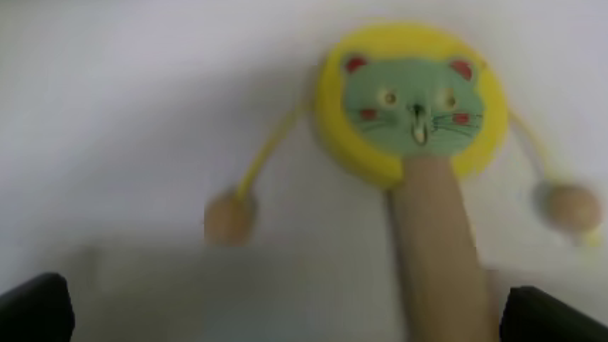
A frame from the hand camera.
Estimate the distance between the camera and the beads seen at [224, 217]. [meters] 0.121
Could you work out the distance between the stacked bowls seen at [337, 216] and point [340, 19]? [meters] Not in this picture
